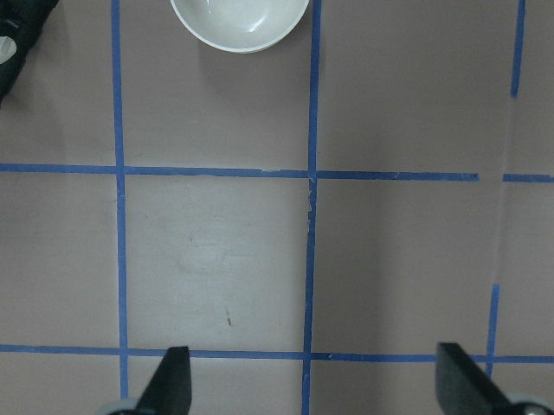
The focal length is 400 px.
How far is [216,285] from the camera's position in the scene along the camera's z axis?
20.20 inches

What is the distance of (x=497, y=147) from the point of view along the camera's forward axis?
49.1 centimetres

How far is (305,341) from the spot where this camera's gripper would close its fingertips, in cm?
38.0

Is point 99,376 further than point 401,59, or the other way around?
point 99,376

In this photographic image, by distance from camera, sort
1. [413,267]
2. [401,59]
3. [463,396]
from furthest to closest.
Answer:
[413,267]
[401,59]
[463,396]

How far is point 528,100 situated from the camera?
19.06 inches

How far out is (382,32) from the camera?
0.47 m

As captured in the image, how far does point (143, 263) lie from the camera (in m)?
0.51

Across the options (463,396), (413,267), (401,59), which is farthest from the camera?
(413,267)

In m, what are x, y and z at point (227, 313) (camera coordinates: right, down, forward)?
(-0.067, 0.135, 0.518)

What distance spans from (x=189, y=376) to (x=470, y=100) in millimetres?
471

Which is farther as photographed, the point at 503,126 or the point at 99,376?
the point at 99,376

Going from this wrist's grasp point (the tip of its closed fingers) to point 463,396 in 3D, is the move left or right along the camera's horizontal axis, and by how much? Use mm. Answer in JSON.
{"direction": "right", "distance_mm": 44}

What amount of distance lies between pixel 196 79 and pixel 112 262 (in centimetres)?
25.1

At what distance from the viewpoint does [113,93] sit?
19.09 inches

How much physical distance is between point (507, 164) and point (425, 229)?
12.7 cm

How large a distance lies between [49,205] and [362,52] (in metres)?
0.43

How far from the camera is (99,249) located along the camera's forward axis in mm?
508

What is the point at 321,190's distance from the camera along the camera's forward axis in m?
0.50

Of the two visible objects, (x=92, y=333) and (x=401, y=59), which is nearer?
(x=401, y=59)

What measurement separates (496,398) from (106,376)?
53.5 centimetres

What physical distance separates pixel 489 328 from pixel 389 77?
0.35m

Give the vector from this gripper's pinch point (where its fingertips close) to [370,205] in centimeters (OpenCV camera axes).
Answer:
(10.1, -6.2, 34.0)

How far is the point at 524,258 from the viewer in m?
0.51

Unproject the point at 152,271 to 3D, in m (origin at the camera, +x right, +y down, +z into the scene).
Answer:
(-0.161, 0.079, 0.511)

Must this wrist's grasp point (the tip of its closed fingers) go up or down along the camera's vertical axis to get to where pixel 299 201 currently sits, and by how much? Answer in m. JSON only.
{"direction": "up", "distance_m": 0.068}

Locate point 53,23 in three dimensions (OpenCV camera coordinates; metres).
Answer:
(-0.269, -0.221, 0.475)
